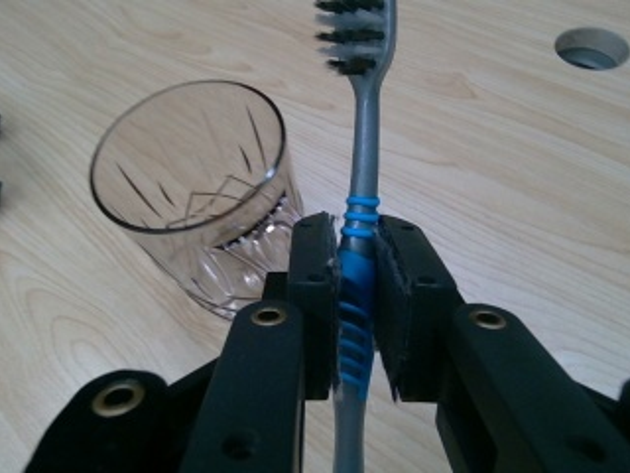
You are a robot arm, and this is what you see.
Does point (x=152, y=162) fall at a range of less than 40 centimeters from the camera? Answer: Yes.
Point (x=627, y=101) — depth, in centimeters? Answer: 27.8 centimeters.
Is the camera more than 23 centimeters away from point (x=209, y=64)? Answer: Yes.
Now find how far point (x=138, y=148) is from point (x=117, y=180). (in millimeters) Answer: Around 19 millimeters.
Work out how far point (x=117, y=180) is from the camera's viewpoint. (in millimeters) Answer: 177 millimeters, roughly.
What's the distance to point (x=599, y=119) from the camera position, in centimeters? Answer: It's 27.4 centimeters away.
